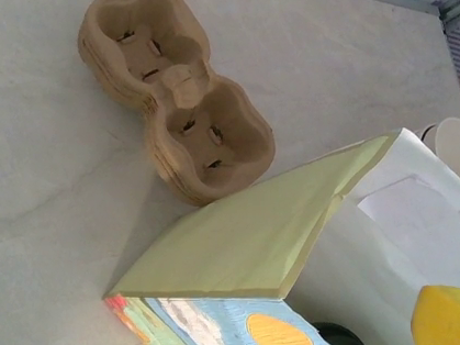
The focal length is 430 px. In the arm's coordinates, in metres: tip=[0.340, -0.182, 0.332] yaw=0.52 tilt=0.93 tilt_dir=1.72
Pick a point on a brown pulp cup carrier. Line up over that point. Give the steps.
Brown pulp cup carrier: pixel (142, 41)
Where the gripper would land: (29, 320)
Error right in the image ≈ 0.068 m
Error up in the image ≈ 0.260 m
Image right, in the arm's axes = (cos(yaw), sin(yaw)) = (cos(0.52), sin(0.52)) = (0.868, 0.497)
Image up, in the arm's axes = (-sin(yaw), cos(yaw)) = (-0.497, 0.868)
Move = error right · image right + error up · image up = 0.068 · (0.868, 0.497) + 0.260 · (-0.497, 0.868) = (-0.070, 0.259) m
Goal = tip + move = (0.340, -0.182) + (-0.070, 0.259) = (0.270, 0.077) m
Length of the move = √((-0.070)² + 0.259²) = 0.268 m
Already lined up (within 0.02 m)? 0.268 ≥ 0.02, so no
